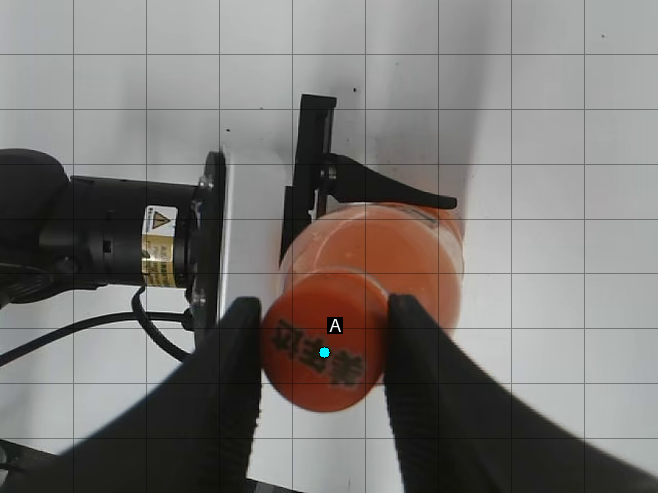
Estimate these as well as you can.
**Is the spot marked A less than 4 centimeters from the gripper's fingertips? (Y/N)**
Y

